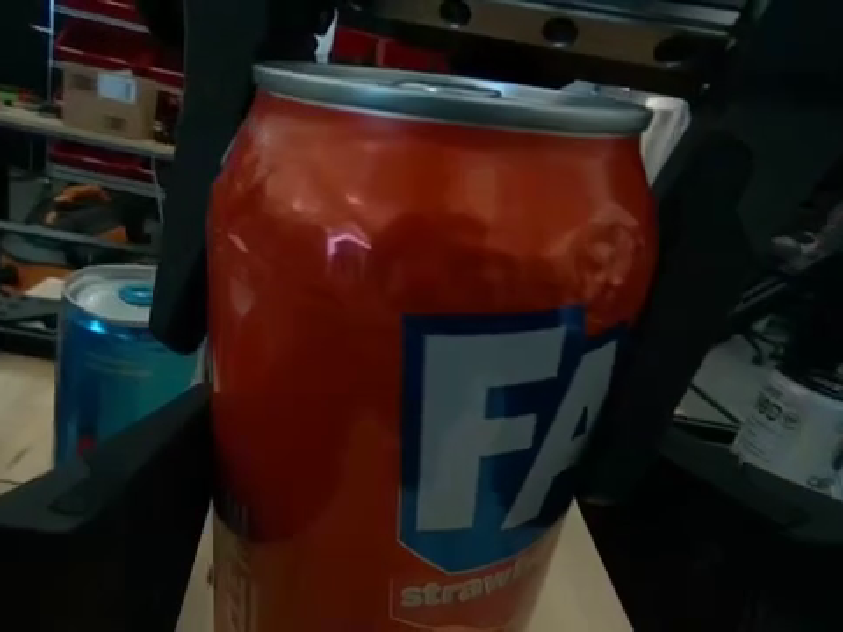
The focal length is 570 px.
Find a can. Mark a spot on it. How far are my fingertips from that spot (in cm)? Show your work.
Where the fingertips would meet: at (406, 421), depth ≈ 11.0 cm
Can: at (432, 243), depth ≈ 6.0 cm
Forward = object depth - fingertip depth = 6.0 - 11.0 = -5.0 cm
Right of the fingertips ≈ -0.2 cm
Down from the fingertips ≈ -2.7 cm
Straight-line distance = sqrt(forward^2 + right^2 + down^2) = sqrt((-5.0)^2 + (-0.2)^2 + (-2.7)^2) = 5.7 cm
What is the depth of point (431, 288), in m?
0.06
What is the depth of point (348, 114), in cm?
6.2
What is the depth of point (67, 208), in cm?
210.2
